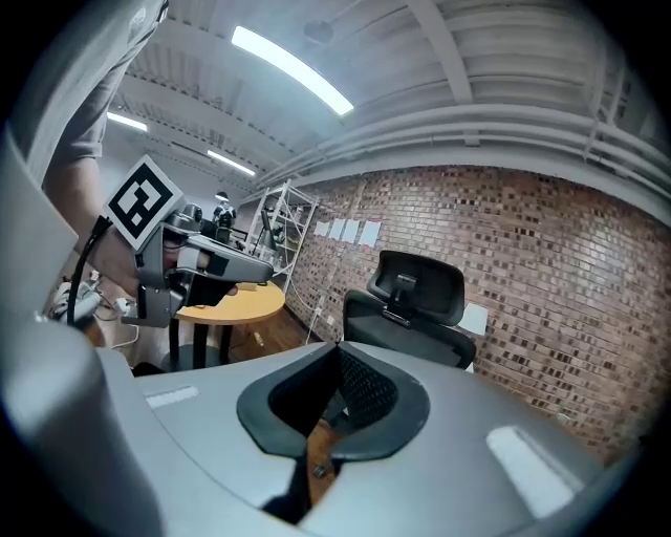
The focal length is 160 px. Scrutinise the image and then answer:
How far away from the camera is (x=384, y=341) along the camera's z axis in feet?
1.713

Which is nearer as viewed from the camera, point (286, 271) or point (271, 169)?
point (286, 271)

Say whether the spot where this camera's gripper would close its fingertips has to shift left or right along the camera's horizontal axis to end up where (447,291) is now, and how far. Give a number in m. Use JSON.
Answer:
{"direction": "right", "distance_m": 0.332}

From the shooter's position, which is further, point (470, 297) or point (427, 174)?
point (427, 174)

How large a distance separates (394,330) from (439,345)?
15.1 centimetres

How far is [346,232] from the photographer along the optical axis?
1.988 m

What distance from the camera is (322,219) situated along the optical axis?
239.3 centimetres

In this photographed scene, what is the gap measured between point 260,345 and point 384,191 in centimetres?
217.5

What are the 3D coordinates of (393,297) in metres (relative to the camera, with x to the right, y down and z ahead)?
(0.167, 0.092, 0.447)

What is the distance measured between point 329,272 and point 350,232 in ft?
1.878

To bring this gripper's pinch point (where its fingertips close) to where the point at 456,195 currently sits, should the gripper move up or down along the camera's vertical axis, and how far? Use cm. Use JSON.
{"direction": "up", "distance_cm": 69.6}

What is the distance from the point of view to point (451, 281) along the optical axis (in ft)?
1.321

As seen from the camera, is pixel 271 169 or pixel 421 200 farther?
pixel 271 169

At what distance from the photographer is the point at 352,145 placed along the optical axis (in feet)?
5.682

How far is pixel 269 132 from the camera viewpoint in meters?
2.358

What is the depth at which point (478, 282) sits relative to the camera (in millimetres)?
958

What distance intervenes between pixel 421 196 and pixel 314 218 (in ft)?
5.555

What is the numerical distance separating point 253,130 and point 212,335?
3.525 meters

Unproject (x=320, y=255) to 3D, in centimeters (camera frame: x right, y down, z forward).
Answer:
(-23.8, -15.4, 223.2)

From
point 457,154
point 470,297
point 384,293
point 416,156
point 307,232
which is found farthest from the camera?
point 307,232

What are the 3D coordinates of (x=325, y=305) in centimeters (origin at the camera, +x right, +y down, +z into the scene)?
(-14.5, 49.9, 195.7)

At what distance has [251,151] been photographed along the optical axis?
127.21 inches

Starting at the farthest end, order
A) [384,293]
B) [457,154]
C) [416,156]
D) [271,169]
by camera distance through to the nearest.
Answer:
[271,169] → [416,156] → [457,154] → [384,293]

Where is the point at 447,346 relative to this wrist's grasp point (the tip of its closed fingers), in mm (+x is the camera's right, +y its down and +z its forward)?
(327, 181, 270)

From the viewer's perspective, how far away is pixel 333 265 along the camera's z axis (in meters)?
2.003

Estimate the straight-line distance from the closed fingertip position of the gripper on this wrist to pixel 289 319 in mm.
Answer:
2394

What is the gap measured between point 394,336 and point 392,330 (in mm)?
19
